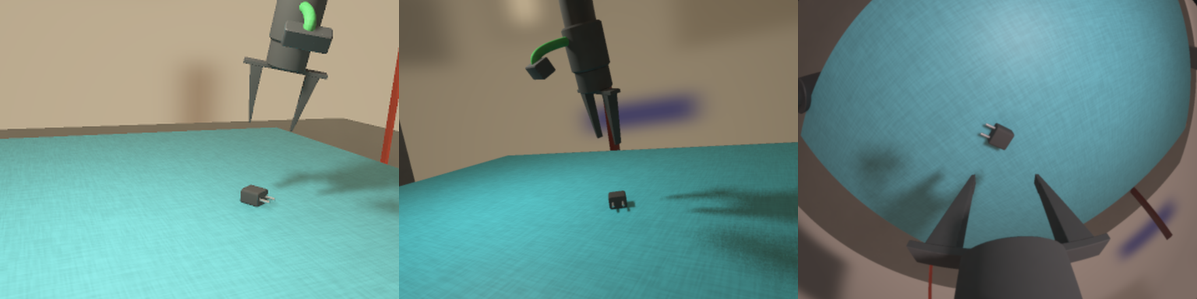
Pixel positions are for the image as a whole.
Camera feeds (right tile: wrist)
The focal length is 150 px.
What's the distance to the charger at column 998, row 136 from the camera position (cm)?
Roughly 25.7cm from the viewpoint.
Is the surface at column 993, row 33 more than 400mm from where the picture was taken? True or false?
False.
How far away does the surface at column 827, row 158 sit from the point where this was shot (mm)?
Roughly 229mm.
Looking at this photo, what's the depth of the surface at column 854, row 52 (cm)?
Depth: 15.0cm.
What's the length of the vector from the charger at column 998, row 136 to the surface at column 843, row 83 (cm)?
I get 32.5cm.
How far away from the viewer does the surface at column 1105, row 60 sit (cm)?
Somewhere near 23.0cm.
